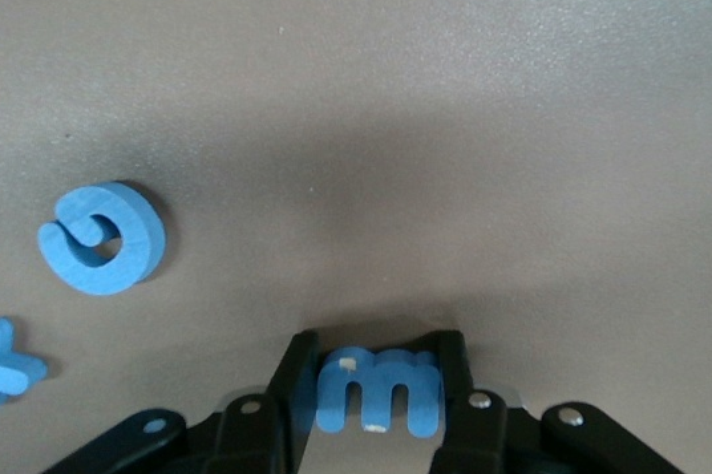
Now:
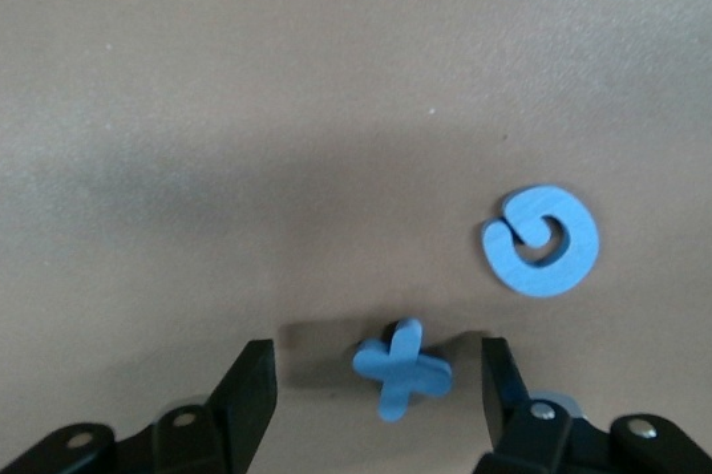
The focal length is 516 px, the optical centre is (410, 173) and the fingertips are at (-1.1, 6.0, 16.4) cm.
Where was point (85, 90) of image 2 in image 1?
out of view
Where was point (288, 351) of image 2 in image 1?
out of view
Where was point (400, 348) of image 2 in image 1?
out of view
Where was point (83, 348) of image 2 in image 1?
out of view
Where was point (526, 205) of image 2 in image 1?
[73, 204]
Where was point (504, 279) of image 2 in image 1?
[63, 279]
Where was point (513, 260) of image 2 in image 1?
[70, 260]
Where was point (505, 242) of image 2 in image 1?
[59, 242]
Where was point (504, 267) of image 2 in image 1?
[61, 266]
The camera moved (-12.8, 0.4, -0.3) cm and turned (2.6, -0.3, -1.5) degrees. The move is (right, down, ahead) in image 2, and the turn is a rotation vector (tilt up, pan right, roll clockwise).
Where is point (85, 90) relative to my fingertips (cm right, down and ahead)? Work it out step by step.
Same point in image 1: out of view, so can't triangulate
Depth by eye: about 15.4 cm
Right of the camera = (x - centre x) * depth / focal length = (85 - 410) * 15.4 / 516 = -9.7 cm
Down from the camera = (y - centre y) * depth / focal length = (90 - 173) * 15.4 / 516 = -2.5 cm
From the fingertips = (right, down, depth) - fingertips = (-9.7, -2.5, 15.4) - (-1.1, 6.0, 16.4) = (-8.6, -8.5, -1.0) cm
Is that point where the fingertips would close? no
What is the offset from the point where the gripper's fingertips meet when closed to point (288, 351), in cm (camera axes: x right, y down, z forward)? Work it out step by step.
Same point in image 1: out of view, so can't triangulate
Depth by eye: about 16.1 cm
Right of the camera = (x - centre x) * depth / focal length = (288 - 410) * 16.1 / 516 = -3.8 cm
Down from the camera = (y - centre y) * depth / focal length = (351 - 173) * 16.1 / 516 = 5.6 cm
From the fingertips = (right, down, depth) - fingertips = (-3.8, 5.6, 16.1) - (-1.1, 6.0, 16.4) = (-2.7, -0.4, -0.3) cm
Is that point where the fingertips would close? maybe
